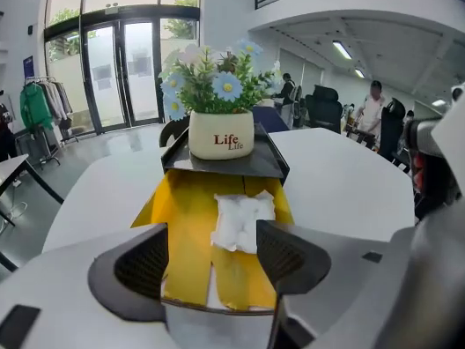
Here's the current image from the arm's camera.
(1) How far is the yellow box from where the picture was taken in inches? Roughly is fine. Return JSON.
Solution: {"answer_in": 7}
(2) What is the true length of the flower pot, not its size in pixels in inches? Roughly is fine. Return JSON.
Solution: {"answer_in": 4}
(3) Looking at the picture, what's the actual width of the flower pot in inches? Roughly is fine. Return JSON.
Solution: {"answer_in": 3}
